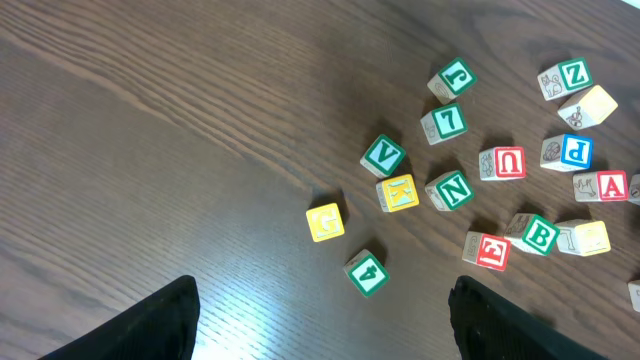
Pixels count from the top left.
Prompt: Sorting the small green-lettered wooden cube at (367, 274) and the yellow-faced cube at (323, 218) by pixel row counted from the top, largest first, which ends up first in the list: the small green-lettered wooden cube at (367, 274) or the yellow-faced cube at (323, 218)?
Response: The small green-lettered wooden cube

Prompt: Trimming the image upward from its lower edge, which of the yellow-faced cube at (323, 218) or the small green-lettered wooden cube at (367, 274) is the last to be trimmed off?
Response: The yellow-faced cube

